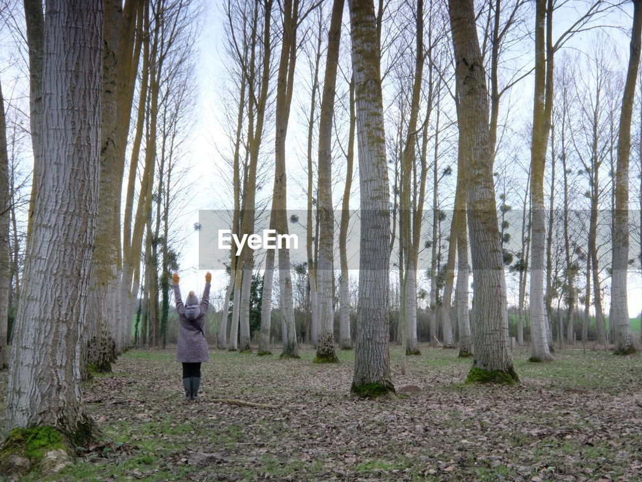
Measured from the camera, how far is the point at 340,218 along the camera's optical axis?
27.0 m

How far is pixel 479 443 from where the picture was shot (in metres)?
5.30

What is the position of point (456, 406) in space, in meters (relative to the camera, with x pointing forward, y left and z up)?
(7.34, -1.85, -2.26)

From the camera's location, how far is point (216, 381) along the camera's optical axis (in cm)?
1088

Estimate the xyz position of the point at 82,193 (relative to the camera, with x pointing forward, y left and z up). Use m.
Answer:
(4.91, 2.18, 0.43)

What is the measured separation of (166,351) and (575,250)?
73.5ft

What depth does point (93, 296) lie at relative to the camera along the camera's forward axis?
10.2 meters

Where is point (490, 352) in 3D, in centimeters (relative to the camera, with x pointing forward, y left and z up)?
(915, -288, -190)

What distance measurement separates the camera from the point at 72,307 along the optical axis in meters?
4.82

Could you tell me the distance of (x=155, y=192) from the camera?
90.3 feet

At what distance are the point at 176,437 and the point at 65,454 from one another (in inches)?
55.5

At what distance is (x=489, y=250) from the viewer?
9158mm

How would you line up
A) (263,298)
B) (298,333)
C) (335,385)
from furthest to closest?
(298,333)
(263,298)
(335,385)

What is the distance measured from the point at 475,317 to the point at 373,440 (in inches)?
178

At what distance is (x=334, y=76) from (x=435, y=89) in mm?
5904

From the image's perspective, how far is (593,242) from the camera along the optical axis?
25023 millimetres

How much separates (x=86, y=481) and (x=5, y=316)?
8.38m

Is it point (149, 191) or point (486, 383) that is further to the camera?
point (149, 191)

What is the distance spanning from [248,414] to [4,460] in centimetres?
318

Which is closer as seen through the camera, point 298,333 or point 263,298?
point 263,298

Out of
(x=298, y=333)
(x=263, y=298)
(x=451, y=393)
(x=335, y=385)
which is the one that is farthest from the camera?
(x=298, y=333)

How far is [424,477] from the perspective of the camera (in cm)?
433

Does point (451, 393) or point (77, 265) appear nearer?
point (77, 265)
